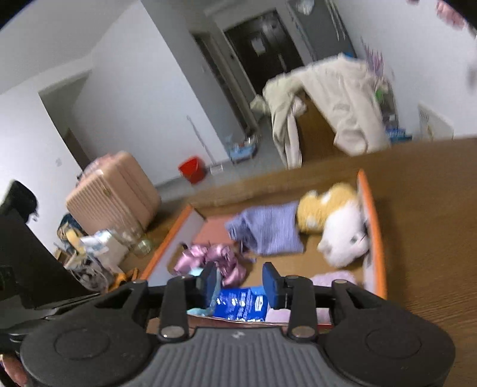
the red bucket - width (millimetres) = 327
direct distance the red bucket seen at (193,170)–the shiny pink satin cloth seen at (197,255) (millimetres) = 2710
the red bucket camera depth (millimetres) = 2917
